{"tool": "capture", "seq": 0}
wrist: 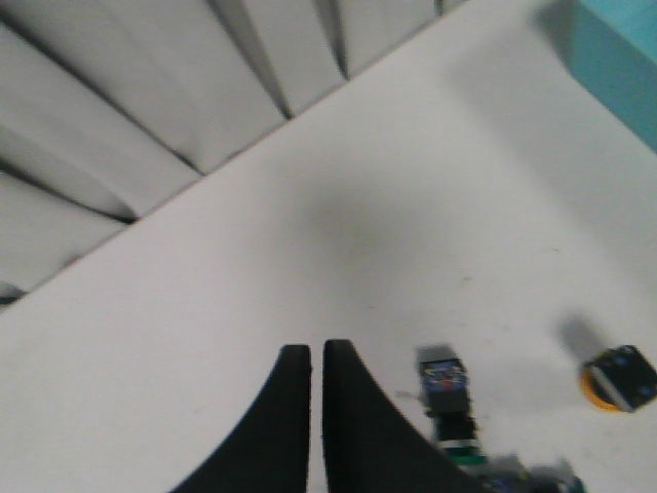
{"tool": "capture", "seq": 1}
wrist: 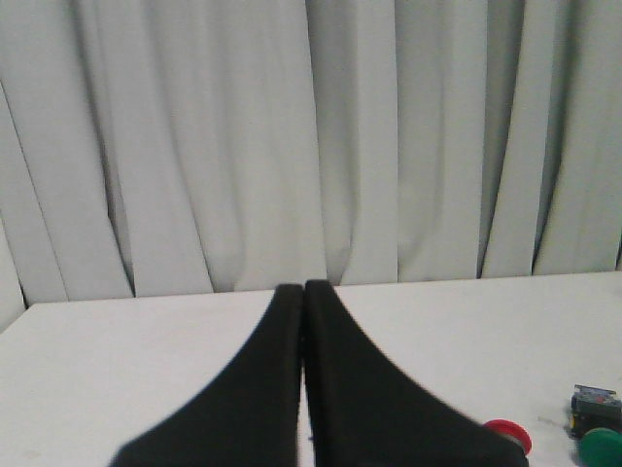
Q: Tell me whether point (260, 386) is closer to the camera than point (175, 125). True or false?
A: True.
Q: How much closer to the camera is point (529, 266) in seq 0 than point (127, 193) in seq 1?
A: 17.5 cm.
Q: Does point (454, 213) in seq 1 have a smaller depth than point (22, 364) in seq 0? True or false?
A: False.
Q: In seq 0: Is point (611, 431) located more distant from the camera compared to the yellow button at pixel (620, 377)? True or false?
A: True.
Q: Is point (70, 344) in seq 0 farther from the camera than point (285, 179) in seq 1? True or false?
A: False.
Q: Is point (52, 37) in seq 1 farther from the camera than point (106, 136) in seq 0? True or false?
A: True.
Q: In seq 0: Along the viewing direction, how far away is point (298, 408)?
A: 8.1 cm.
